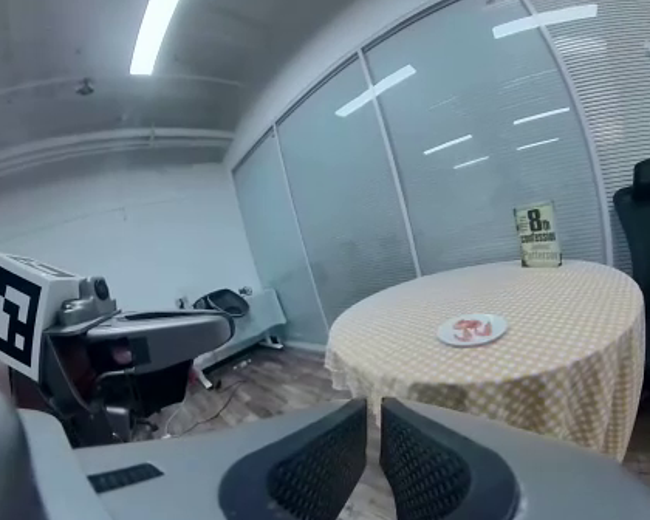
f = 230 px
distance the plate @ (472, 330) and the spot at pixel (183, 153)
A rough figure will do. 349 centimetres.
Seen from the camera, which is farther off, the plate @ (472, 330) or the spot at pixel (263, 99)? The spot at pixel (263, 99).
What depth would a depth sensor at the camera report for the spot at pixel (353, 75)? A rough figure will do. 148 centimetres.
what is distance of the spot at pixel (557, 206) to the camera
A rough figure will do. 78 centimetres.
